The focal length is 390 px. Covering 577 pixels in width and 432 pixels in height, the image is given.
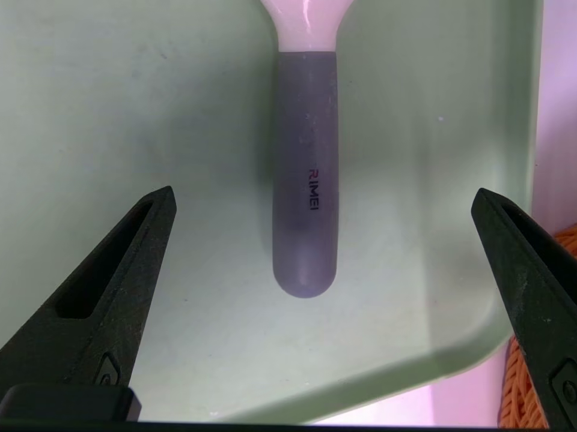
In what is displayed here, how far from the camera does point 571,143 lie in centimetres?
16.1

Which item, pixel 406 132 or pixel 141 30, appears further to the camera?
pixel 406 132

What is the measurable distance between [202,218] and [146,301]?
0.049 m

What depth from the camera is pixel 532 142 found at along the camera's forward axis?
0.474ft

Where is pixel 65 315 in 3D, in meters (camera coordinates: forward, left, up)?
(0.075, 0.043, -0.019)

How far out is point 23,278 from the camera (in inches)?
5.41

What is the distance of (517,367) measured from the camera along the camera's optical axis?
0.203 m

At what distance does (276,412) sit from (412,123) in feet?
0.487

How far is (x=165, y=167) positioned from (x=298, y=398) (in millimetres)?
130

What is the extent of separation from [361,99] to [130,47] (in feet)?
0.245

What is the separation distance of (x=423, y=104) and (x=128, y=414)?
128 millimetres

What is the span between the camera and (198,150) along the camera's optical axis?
0.428 ft

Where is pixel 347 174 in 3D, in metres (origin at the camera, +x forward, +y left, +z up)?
(0.144, -0.022, 0.015)

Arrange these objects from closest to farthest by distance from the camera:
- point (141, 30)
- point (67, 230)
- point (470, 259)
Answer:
point (141, 30) → point (67, 230) → point (470, 259)

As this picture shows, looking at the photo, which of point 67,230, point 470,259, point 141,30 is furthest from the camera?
point 470,259

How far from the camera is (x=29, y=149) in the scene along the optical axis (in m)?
0.120

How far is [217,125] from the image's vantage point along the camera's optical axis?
0.128m

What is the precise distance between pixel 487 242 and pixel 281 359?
107 mm

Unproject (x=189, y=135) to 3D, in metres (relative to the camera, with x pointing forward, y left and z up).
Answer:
(0.127, 0.032, 0.026)

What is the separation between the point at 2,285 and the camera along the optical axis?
0.137m

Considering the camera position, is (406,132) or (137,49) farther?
(406,132)

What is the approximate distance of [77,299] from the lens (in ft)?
0.258
